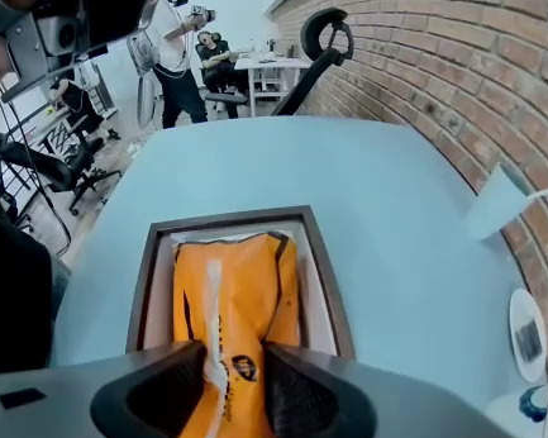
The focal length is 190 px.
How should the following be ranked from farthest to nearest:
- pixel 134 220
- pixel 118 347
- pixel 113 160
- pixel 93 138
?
1. pixel 113 160
2. pixel 93 138
3. pixel 134 220
4. pixel 118 347

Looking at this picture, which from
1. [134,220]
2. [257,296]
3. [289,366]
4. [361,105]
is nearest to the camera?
[289,366]

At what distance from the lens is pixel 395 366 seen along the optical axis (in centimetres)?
15.0

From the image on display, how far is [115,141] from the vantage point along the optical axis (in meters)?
2.09

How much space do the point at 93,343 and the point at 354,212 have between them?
1.287 feet

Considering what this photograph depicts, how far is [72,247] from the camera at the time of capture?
37.32 inches

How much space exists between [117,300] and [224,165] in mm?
286

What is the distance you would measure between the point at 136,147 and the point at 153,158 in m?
2.14

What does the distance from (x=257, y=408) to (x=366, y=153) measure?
0.46 meters

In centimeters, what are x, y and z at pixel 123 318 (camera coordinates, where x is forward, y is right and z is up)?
(15.7, -17.1, -11.1)

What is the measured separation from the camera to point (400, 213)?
0.964ft

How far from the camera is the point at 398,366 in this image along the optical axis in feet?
0.49

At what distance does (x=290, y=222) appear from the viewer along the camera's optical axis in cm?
15.0

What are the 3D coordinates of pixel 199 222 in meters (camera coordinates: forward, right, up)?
(0.144, -0.059, -0.001)

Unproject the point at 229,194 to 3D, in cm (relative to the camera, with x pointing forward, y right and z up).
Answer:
(29.7, -6.9, 4.0)

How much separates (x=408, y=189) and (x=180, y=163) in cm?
44.2

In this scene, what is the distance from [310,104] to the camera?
5.125 feet

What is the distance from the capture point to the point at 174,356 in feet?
0.22

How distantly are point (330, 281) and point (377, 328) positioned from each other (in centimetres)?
12.1

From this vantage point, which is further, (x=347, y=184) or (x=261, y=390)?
(x=347, y=184)

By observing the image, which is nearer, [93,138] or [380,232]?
[380,232]

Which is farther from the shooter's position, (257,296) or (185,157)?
(185,157)

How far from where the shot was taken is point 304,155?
0.38m
